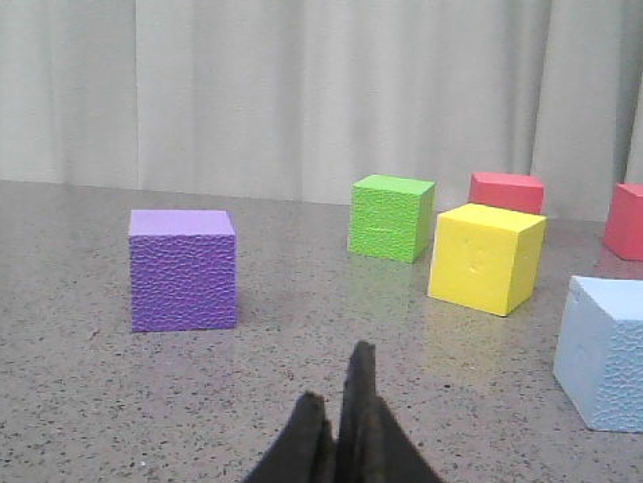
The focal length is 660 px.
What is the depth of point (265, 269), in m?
0.519
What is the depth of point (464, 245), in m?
0.459
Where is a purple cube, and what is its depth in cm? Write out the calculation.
Location: (180, 249)
Endpoints: (131, 270), (234, 270)
Size in the image = 234 − 131 = 103 px
Real size ≈ 5.8 cm
Distance = focal length × real size ÷ size in the image = 660 × 5.8 ÷ 103 = 37.2 cm
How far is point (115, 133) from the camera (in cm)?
73.1
